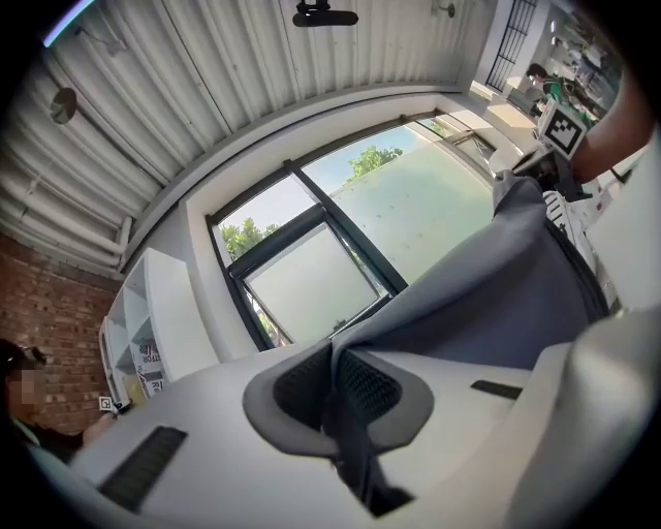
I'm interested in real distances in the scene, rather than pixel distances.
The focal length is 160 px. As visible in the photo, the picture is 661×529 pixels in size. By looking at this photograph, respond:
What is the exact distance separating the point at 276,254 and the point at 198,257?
53.0 centimetres

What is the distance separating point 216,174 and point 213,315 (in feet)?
3.614

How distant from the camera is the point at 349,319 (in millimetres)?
1019

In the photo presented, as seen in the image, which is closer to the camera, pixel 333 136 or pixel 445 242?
pixel 445 242

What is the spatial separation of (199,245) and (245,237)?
37.9 cm

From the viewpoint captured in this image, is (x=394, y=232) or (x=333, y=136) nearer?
(x=394, y=232)

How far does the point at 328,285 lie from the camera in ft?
3.608

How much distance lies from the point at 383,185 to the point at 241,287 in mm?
1393

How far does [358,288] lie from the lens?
1.079 meters

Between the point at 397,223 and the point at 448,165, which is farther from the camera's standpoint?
the point at 448,165

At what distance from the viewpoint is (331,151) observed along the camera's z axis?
138.2 centimetres

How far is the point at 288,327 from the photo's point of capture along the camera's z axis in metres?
1.055

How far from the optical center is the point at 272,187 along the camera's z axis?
4.336ft

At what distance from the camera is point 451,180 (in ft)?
3.928

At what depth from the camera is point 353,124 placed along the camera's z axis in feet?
4.303

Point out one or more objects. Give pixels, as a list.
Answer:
- cloth [516, 301]

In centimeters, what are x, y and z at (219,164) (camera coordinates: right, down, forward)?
(-91.2, -83.4, 101.1)

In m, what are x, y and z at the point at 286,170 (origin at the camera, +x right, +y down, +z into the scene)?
(-0.394, -0.867, 1.289)
